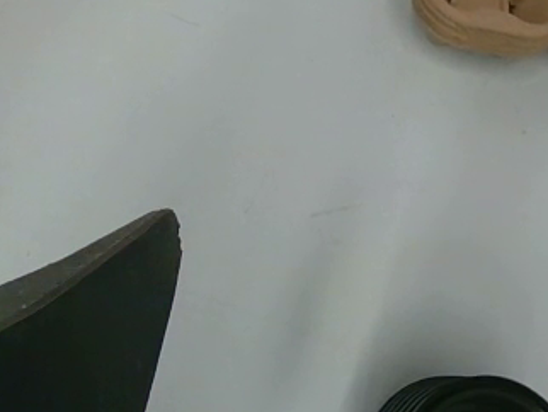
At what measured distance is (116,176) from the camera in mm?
409

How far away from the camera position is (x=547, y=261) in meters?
0.405

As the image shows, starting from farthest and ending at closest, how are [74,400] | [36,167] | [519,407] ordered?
[36,167]
[519,407]
[74,400]

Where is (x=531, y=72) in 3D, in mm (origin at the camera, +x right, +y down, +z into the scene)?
(181, -94, 445)

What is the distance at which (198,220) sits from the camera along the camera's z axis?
403 mm

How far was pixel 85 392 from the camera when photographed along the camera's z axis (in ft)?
0.362

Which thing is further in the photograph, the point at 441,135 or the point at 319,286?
the point at 441,135

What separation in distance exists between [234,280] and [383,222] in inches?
3.78

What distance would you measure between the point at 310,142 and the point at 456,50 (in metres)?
0.126

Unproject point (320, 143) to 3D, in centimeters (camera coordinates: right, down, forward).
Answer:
(3.0, -3.9, 42.1)

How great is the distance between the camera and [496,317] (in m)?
0.393

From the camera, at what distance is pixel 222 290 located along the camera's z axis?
392mm

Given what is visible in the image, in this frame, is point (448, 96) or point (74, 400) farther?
point (448, 96)

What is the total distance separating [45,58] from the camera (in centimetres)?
42.9

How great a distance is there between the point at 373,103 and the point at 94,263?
1.109 feet

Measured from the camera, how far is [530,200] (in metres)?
0.416

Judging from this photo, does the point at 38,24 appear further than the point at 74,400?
Yes

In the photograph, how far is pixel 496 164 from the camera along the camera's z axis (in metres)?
0.423

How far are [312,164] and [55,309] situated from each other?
0.323 metres

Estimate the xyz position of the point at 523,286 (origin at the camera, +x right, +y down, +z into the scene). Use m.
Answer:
(0.154, 0.051, 0.400)

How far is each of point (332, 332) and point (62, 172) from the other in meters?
0.182

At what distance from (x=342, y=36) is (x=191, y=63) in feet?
0.335

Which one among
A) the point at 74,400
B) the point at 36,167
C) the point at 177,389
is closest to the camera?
the point at 74,400
